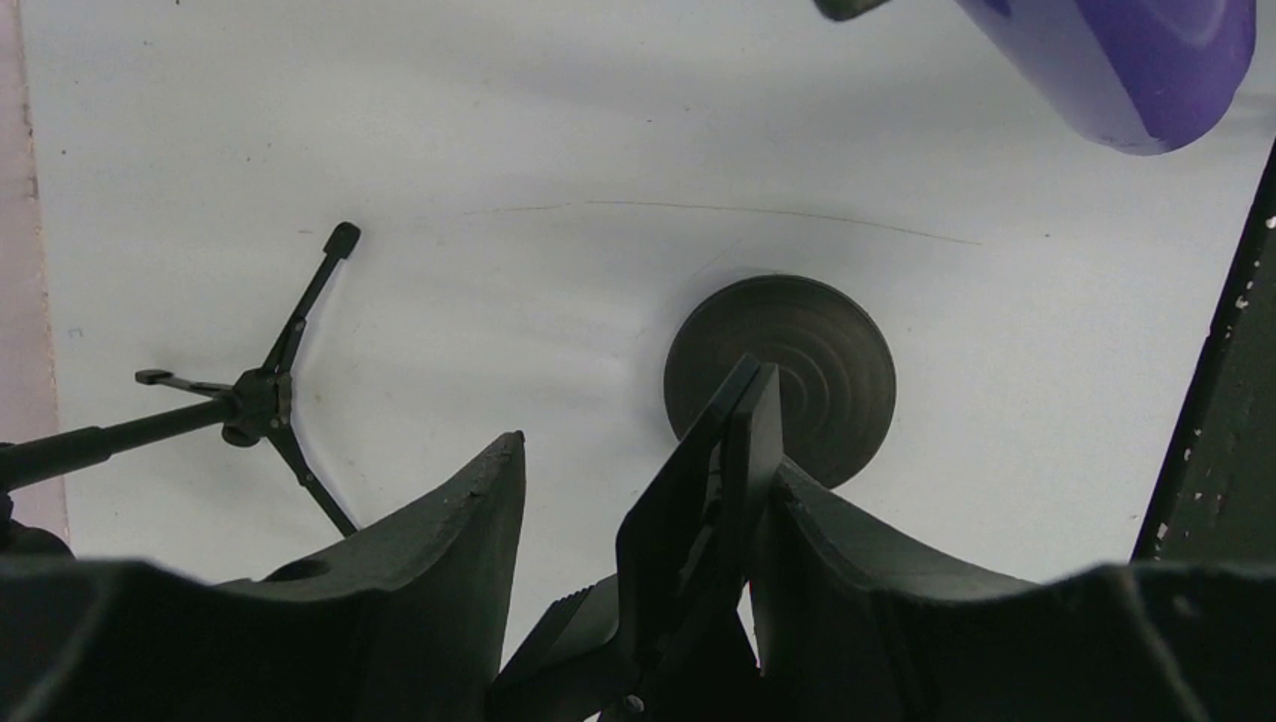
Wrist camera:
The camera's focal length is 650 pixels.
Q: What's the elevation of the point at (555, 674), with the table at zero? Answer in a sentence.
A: Its height is 9.3 inches.
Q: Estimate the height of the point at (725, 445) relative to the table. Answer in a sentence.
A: It's 9.2 inches up.
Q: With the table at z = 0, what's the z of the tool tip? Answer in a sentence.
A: The tips are 7.3 inches up.
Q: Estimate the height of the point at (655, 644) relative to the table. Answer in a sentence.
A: Its height is 9.3 inches.
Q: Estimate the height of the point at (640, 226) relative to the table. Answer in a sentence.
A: It's 0.0 inches up.
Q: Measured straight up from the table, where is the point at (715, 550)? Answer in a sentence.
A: It's 9.2 inches up.
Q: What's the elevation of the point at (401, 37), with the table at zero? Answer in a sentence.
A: Its height is 0.0 inches.
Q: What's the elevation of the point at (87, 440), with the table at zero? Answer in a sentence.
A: Its height is 4.9 inches.
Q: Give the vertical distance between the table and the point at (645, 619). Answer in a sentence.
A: It's 9.4 inches up.
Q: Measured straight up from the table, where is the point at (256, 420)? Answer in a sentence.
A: Its height is 1.4 inches.
